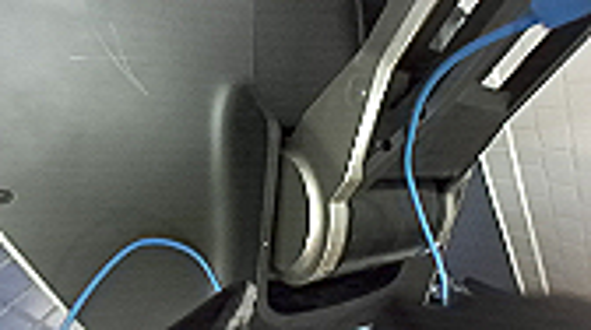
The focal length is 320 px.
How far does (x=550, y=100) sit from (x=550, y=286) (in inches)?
39.73

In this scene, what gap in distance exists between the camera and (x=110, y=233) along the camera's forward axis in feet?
0.753

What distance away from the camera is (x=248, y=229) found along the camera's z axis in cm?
26.6

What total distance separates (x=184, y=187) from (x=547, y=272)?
1.700m

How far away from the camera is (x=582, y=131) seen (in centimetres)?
87.9

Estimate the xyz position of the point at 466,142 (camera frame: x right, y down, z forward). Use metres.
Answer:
(0.138, -0.025, 0.248)

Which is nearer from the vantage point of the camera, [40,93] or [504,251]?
[40,93]

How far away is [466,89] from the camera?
197 mm

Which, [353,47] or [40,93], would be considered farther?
[353,47]

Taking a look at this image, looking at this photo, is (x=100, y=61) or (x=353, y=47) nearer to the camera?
(x=100, y=61)

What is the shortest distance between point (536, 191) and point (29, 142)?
138.7 centimetres

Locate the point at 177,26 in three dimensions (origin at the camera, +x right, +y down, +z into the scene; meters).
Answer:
(-0.093, -0.122, 0.259)

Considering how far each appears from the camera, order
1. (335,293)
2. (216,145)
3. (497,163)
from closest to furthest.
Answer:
(216,145) < (335,293) < (497,163)

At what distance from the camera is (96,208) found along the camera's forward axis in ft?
0.738

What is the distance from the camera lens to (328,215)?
22.9 centimetres

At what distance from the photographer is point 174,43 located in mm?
257

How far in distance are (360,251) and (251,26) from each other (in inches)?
8.87

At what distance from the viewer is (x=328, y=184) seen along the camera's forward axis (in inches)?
9.07

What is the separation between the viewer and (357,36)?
419 millimetres

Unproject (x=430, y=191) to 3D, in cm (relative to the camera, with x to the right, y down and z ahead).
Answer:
(12.8, 1.6, 29.0)

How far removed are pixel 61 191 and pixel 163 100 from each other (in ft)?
0.318

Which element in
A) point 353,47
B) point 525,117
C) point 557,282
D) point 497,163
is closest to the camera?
point 353,47

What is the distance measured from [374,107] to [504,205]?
132.2 centimetres
